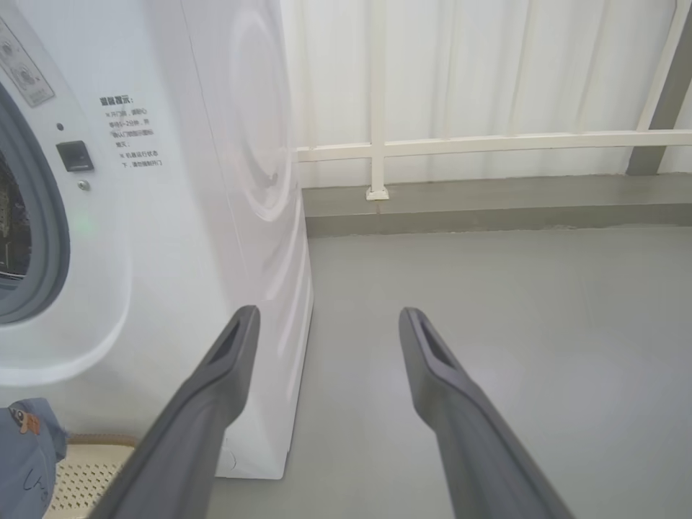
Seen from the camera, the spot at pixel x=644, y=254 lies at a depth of 98.8 centimetres.
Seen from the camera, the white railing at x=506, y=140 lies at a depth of 116.8 centimetres.
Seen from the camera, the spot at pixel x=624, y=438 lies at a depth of 53.1 centimetres.
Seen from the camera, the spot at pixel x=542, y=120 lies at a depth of 117.7 centimetres.
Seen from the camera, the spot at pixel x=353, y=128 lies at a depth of 120.1 centimetres.
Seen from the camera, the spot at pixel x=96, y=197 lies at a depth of 27.6 centimetres.
